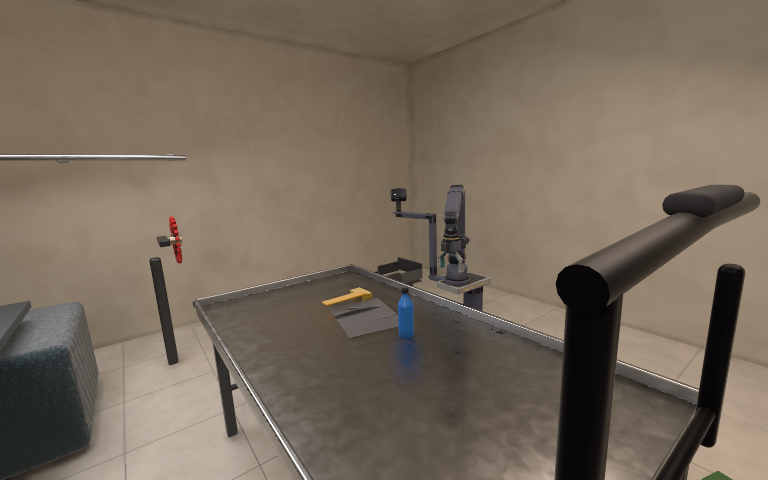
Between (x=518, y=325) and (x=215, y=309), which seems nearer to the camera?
(x=518, y=325)

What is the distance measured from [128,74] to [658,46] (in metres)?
4.634

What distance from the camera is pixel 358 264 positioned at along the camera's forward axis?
5050mm

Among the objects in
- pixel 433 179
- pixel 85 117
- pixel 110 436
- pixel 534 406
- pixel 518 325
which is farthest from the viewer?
pixel 433 179

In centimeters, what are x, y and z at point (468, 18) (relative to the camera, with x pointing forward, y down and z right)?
(362.6, -232.9, 88.9)

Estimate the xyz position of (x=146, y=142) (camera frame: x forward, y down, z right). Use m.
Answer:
(3.352, -0.948, -2.309)

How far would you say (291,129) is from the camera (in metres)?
4.189

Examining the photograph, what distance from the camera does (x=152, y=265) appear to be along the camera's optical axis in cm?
279.1

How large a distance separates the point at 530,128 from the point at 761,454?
3091 mm

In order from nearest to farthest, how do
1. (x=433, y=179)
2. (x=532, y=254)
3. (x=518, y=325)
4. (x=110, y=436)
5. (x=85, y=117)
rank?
(x=518, y=325)
(x=110, y=436)
(x=85, y=117)
(x=532, y=254)
(x=433, y=179)

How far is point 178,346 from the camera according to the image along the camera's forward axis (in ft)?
10.863

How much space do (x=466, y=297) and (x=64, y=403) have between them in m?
2.344

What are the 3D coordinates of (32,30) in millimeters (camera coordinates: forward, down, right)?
(2804, -1704, -2859)

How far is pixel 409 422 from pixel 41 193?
12.183ft

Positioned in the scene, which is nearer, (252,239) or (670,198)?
(670,198)

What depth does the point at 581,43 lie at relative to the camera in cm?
326.1

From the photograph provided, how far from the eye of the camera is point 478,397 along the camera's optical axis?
110.4 centimetres

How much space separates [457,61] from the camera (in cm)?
441.8

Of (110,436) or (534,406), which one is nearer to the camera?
(534,406)

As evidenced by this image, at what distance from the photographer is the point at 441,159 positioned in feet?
16.043

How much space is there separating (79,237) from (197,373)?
1705mm

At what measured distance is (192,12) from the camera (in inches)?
127.41

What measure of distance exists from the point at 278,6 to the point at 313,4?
32.6 centimetres
